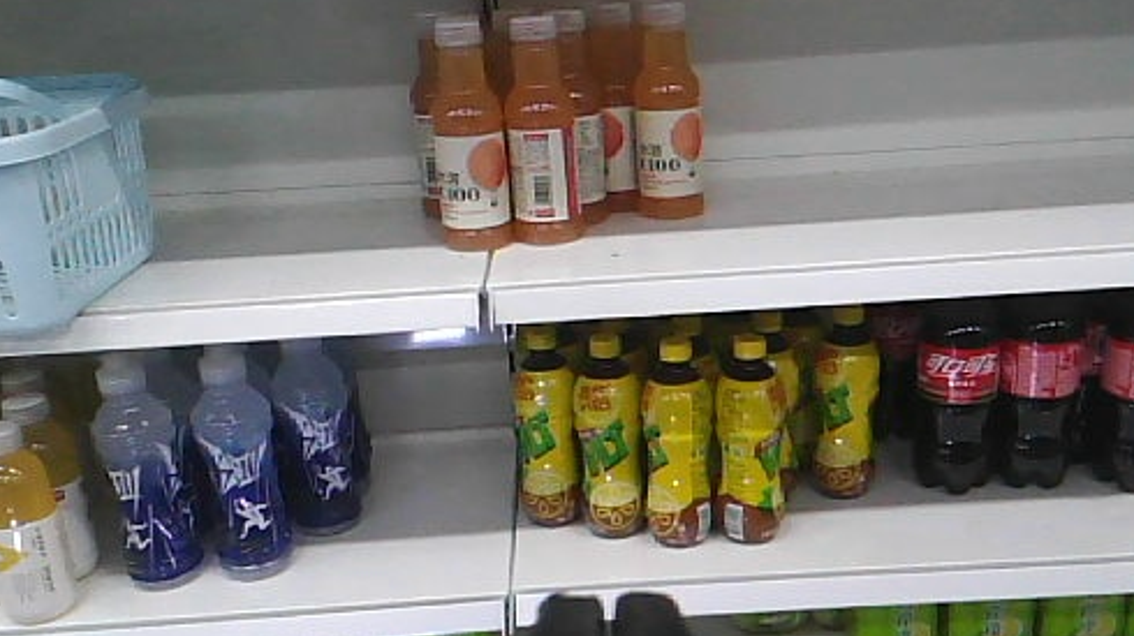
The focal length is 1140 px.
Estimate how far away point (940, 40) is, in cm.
120.9
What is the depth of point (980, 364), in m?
1.122
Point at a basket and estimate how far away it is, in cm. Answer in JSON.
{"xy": [10, 195], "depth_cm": 83.2}
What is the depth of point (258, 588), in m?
1.093
